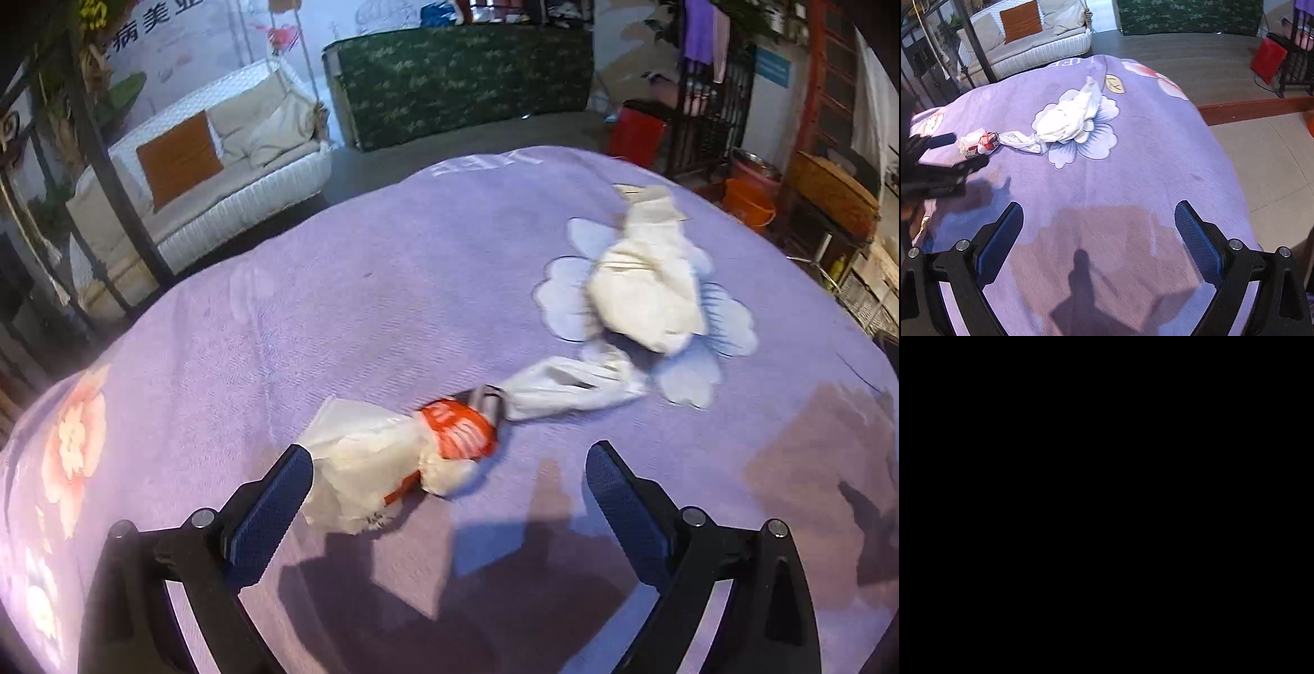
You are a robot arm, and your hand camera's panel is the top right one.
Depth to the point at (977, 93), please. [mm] 386 millimetres
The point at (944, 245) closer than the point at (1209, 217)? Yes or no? No
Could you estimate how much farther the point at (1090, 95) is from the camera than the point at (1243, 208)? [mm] 118 millimetres
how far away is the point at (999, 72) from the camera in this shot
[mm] 1187 millimetres
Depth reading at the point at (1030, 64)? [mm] 1187 millimetres
